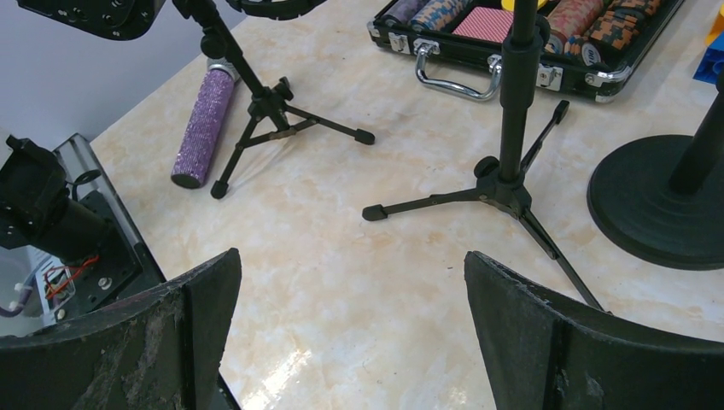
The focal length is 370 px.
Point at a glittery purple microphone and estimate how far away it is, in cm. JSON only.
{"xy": [203, 127], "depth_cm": 47.1}
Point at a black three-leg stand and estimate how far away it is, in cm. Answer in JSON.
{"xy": [269, 102], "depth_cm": 39.9}
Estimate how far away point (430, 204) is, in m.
0.327
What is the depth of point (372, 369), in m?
0.276
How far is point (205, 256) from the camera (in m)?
0.392
